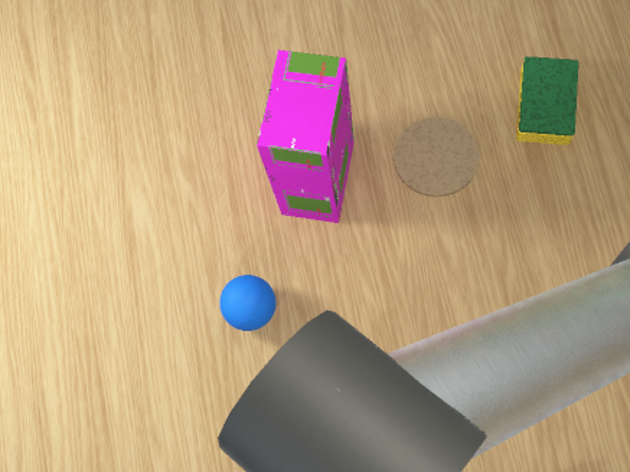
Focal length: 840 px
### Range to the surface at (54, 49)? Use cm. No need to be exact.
100cm.

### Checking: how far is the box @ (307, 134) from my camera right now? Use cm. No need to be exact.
74cm.

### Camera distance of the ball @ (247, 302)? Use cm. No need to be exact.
82cm.

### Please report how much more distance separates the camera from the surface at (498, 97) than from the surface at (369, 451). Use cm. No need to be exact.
56cm.

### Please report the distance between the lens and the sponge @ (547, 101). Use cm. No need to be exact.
89cm.

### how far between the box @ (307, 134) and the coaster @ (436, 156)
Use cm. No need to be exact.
22cm.

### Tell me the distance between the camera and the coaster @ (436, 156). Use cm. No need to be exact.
91cm.

